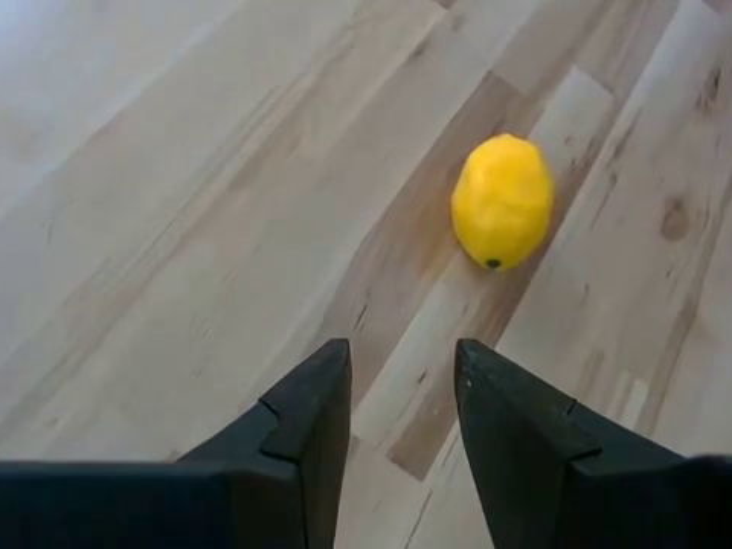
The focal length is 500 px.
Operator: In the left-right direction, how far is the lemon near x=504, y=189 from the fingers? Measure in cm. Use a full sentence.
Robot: To be in line with the lemon near x=504, y=189, the fingertips should slide 5.4 centimetres to the right.
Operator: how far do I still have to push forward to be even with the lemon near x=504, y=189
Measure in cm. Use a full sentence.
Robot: The approach-axis offset between the TCP and the lemon near x=504, y=189 is 13.2 centimetres.
